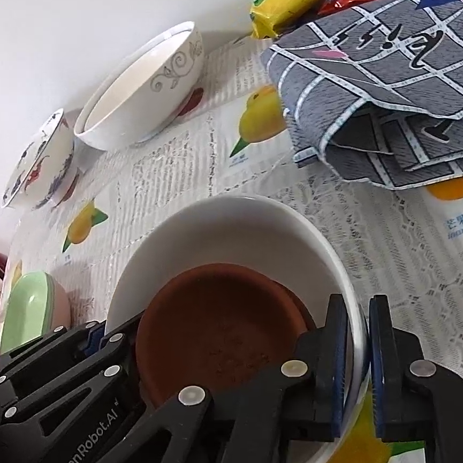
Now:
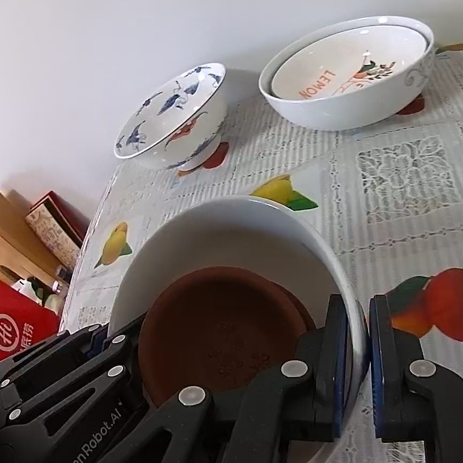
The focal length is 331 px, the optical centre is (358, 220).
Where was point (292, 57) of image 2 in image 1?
[109, 88]
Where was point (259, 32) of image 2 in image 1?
[91, 71]
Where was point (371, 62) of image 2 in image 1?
hidden
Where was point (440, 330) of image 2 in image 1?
hidden
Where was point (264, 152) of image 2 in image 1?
[93, 178]
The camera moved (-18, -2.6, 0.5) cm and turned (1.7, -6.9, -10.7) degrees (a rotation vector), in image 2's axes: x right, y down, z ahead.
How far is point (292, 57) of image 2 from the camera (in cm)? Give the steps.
Same point in image 1: (109, 88)
Lens distortion: too large to triangulate
Depth by eye ≈ 37.1 cm
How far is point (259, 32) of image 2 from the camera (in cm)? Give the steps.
Same point in image 1: (91, 71)
Lens distortion: too large to triangulate
Depth by eye ≈ 39.0 cm
